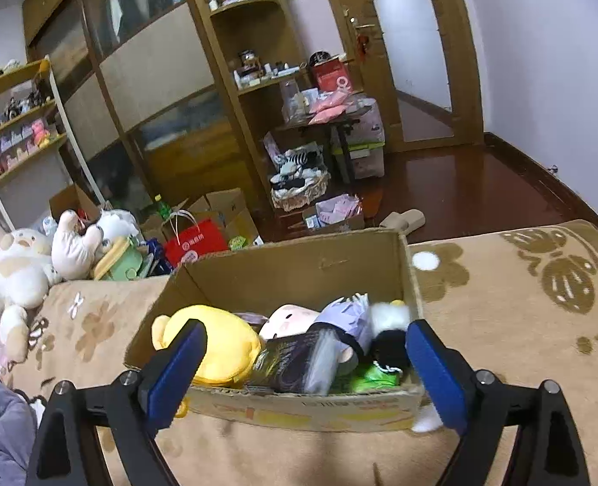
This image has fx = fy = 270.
Prompt: The surface at column 418, row 230 vs the yellow plush toy at column 226, row 346: is the first one nearer the camera? Reply YES or NO.
Response: NO

Prompt: Could you estimate how far the pink-faced plush at column 293, row 320 is from the camera?
Response: I'd say 24.7 centimetres.

Prompt: Which is further off, the dark wood floor at column 459, row 195 or the dark tissue pack at column 304, row 368?
Response: The more distant is the dark wood floor.

Prompt: Distance of the black-and-white fuzzy toy at column 390, row 329 from the lens?
Response: It's roughly 19.8 centimetres from the lens.

Prompt: How much distance separates the camera from the purple-haired doll at column 351, row 312?
Response: The purple-haired doll at column 351, row 312 sits about 19.4 centimetres away.

Prompt: please estimate depth for the surface at column 277, row 286
Response: About 27.8 centimetres.

